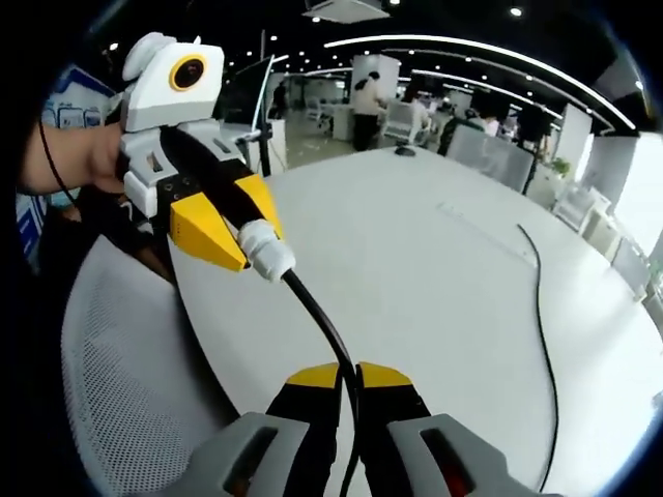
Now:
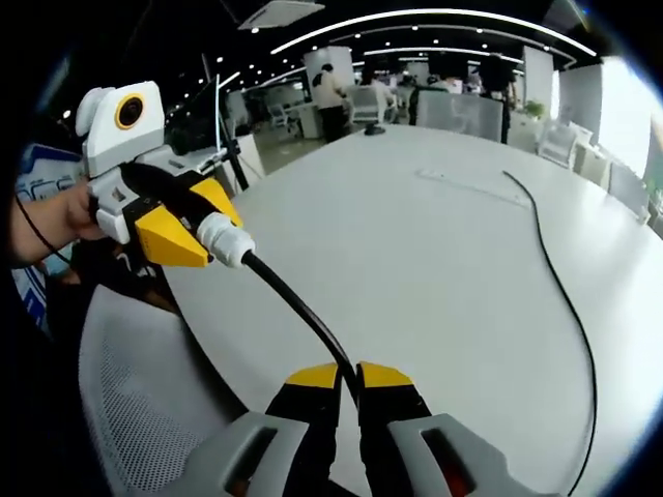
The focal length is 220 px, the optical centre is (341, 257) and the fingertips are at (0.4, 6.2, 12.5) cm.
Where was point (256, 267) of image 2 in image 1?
[292, 284]
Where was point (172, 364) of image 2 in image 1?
[160, 337]
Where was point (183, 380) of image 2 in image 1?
[170, 358]
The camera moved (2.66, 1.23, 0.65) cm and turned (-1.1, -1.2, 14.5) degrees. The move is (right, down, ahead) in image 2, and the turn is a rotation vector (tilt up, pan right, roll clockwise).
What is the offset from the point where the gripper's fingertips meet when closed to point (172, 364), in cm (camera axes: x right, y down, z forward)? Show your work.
In image 1: (160, 337)
Lens distortion: too large to triangulate
Depth ≈ 20.9 cm
Right of the camera ≈ -23.4 cm
Down from the camera ≈ 14.8 cm
From the fingertips = (right, down, depth) - fingertips = (-23.4, 14.8, 20.9) - (0.4, 6.2, 12.5) = (-23.8, 8.6, 8.4) cm
Between the fingers? no
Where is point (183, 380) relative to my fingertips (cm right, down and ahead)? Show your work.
In image 1: (170, 358)
Lens distortion: too large to triangulate
Depth ≈ 19.9 cm
Right of the camera ≈ -20.7 cm
Down from the camera ≈ 16.2 cm
From the fingertips = (right, down, depth) - fingertips = (-20.7, 16.2, 19.9) - (0.4, 6.2, 12.5) = (-21.1, 10.0, 7.4) cm
Between the fingers? no
